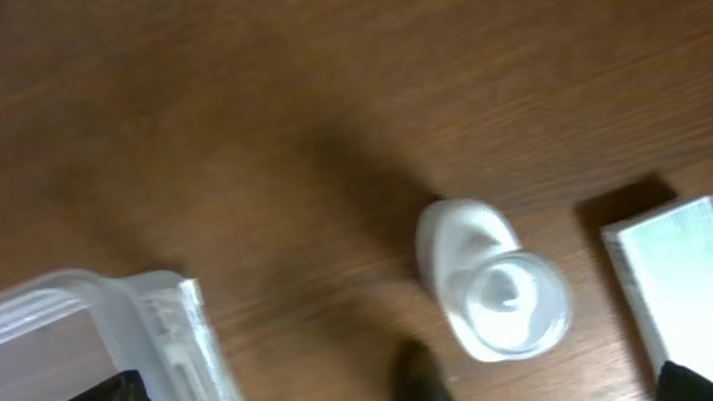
The surface at 400,336 is at a depth of 0.272 m.
In camera coordinates, the surface at 52,95 has a depth of 0.282 m.
The surface at 630,213 has a depth from the camera of 0.266 m.
From the viewpoint of this photo, the surface at 692,192 is 0.264 m away.
The z-distance from the camera to the surface at 148,101 is 0.279 m.
The surface at 635,243 and the surface at 400,336 are 0.133 m apart.
Measured from the camera, the surface at 635,243 is 0.239 m away.
In camera coordinates, the surface at 648,291 has a depth of 0.238 m.
